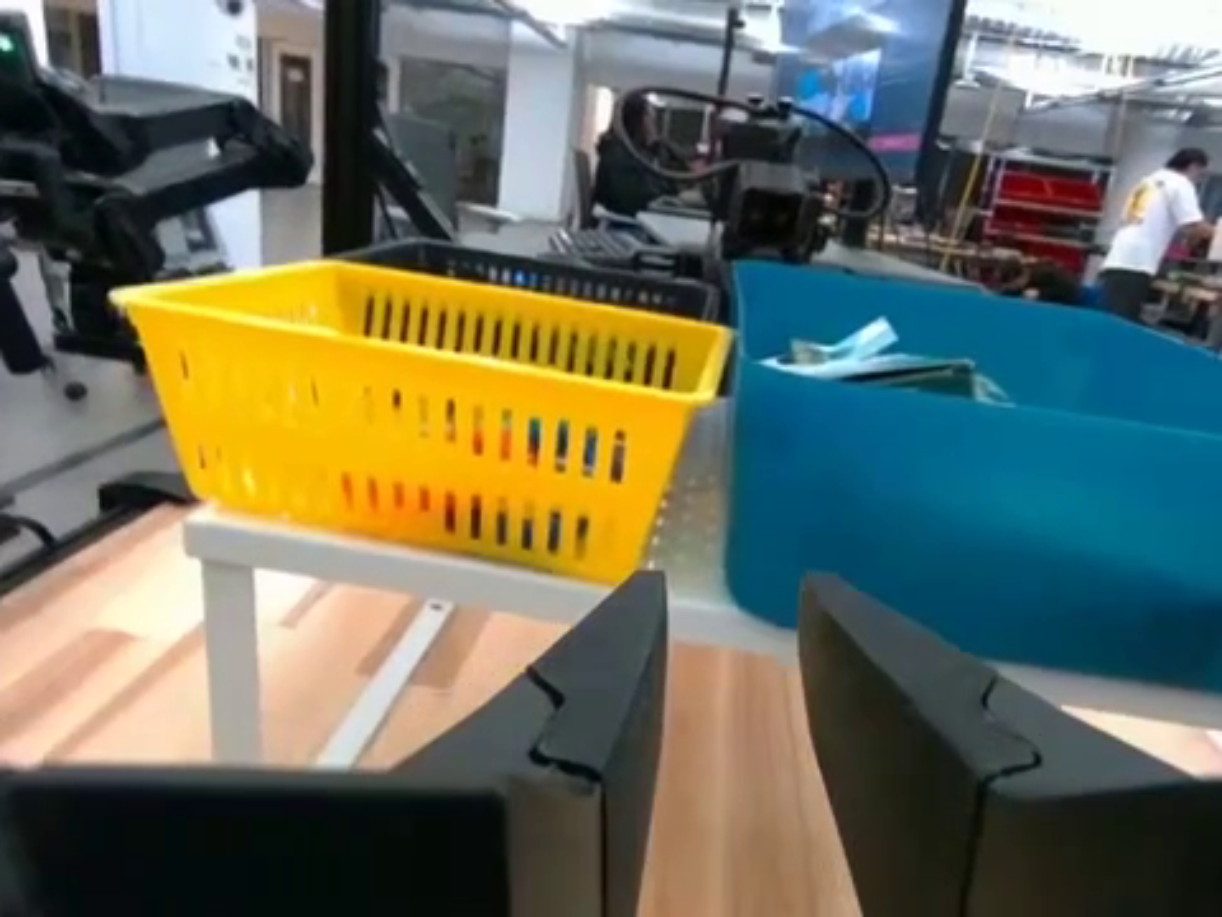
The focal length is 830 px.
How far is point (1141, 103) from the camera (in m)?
3.570
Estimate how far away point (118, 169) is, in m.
0.754
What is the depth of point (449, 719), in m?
0.377
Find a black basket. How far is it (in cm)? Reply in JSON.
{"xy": [673, 296], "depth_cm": 54.4}
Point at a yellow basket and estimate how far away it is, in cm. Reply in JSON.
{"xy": [413, 408], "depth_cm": 20.7}
